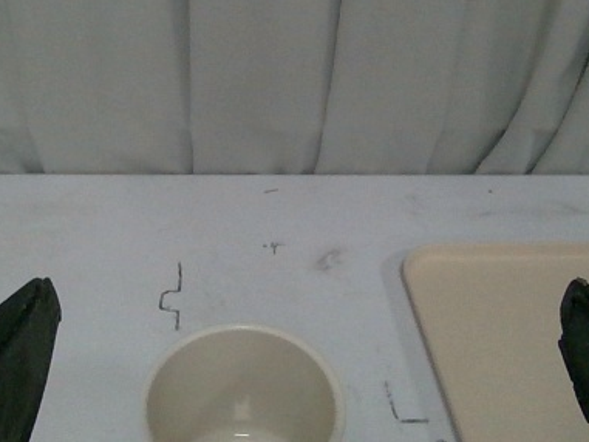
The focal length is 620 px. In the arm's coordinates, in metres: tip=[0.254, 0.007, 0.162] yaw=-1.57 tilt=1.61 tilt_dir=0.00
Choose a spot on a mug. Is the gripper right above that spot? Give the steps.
Mug: at (245, 414)
Going straight down, the gripper lands: below the image
Error right in the image ≈ 0.002 m
Error up in the image ≈ 0.167 m
Image right, in the arm's axes = (cos(yaw), sin(yaw)) = (cos(-1.57), sin(-1.57)) = (0.001, -1.000)
Image up, in the arm's axes = (-sin(yaw), cos(yaw)) = (1.000, 0.001)
Move = error right · image right + error up · image up = 0.002 · (0.001, -1.000) + 0.167 · (1.000, 0.001) = (0.167, -0.002) m
Goal = tip + move = (0.254, 0.007) + (0.167, -0.002) = (0.421, 0.005) m
Distance to move = √(0.167² + (-0.002)²) = 0.167 m
Lined up (within 0.02 m)? 0.167 ≥ 0.02, so no
